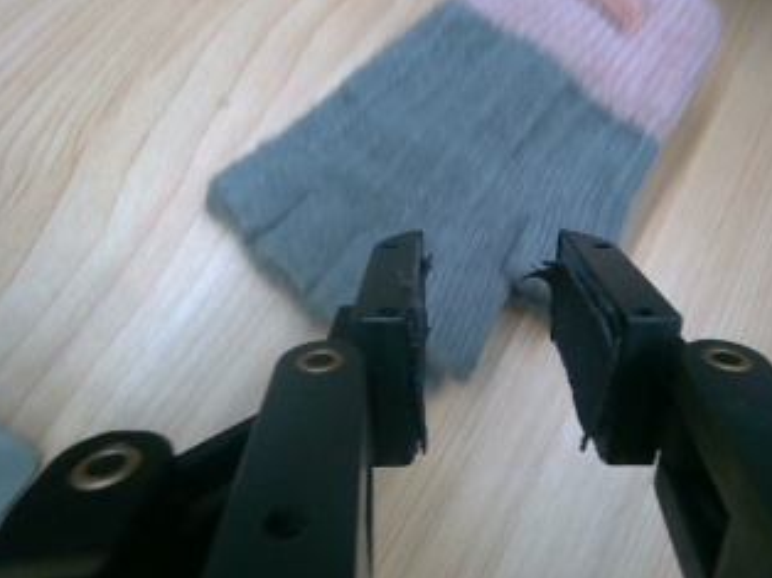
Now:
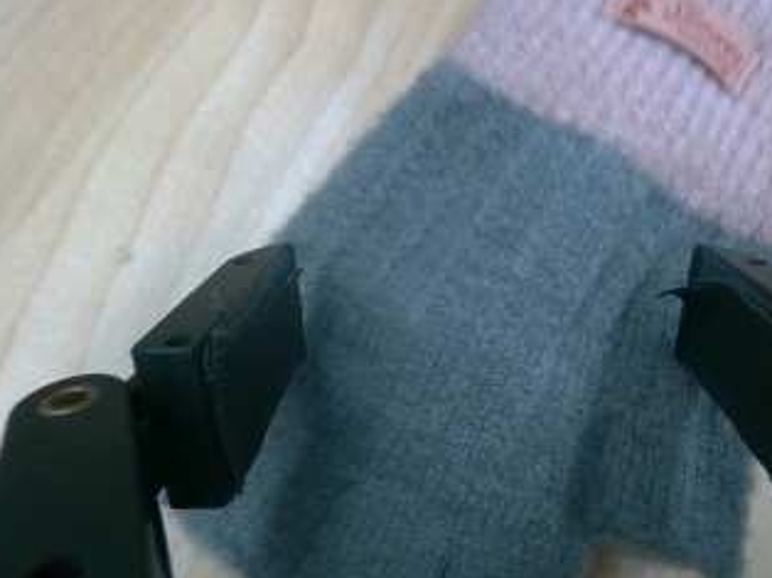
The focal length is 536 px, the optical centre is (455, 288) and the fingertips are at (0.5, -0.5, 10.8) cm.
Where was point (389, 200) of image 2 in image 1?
[408, 74]
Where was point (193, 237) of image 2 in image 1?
[271, 97]
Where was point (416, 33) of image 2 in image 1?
out of view
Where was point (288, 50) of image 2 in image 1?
out of view
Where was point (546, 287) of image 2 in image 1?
[498, 129]
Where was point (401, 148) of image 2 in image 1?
[420, 45]
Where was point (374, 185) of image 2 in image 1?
[400, 65]
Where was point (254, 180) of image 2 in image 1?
[317, 66]
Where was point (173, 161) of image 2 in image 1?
[262, 49]
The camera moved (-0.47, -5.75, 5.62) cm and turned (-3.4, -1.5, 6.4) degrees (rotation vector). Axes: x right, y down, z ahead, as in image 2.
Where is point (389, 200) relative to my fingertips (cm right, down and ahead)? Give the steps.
Same point in image 1: (408, 74)
Lens distortion: small
Without the rotation = (408, 74) rotated by (3.4, 1.5, -6.4) degrees = (395, 43)
Shift in y = 43 - 200 = -157 px
Pixels from centre = 43 - 288 = -245 px
Depth = (focal length * move down - pixels from centre * move ahead) / shift = (536 * (-5.75) - (-245) * 5.62) / (-157) = (-3082 - (-1376.9)) / (-157) = -1705.1 / (-157) = 10.9 cm
Right of the camera = (x - centre x) * depth / focal length = (389 - 455) * 10.9 / 536 = -1.3 cm
Down from the camera = (y - centre y) * depth / focal length = (200 - 288) * 10.9 / 536 = -1.8 cm
From the fingertips = (right, down, depth) - fingertips = (-1.3, -1.8, 10.9) - (0.5, -0.5, 10.8) = (-1.8, -1.3, 0.1) cm
Between the fingers? maybe
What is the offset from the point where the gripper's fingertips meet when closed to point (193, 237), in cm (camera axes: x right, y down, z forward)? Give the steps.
Same point in image 1: (271, 97)
Lens distortion: small
Without the rotation = (271, 97) rotated by (3.4, 1.5, -6.4) degrees = (261, 84)
Shift in y = 84 - 237 = -153 px
Pixels from centre = 84 - 288 = -204 px
Depth = (focal length * move down - pixels from centre * move ahead) / shift = (536 * (-5.75) - (-204) * 5.62) / (-153) = (-3082 - (-1146.48)) / (-153) = -1935.52 / (-153) = 12.7 cm
Right of the camera = (x - centre x) * depth / focal length = (193 - 455) * 12.7 / 536 = -6.2 cm
Down from the camera = (y - centre y) * depth / focal length = (237 - 288) * 12.7 / 536 = -1.2 cm
From the fingertips = (right, down, depth) - fingertips = (-6.2, -1.2, 12.7) - (0.5, -0.5, 10.8) = (-6.7, -0.7, 1.9) cm
Between the fingers? no
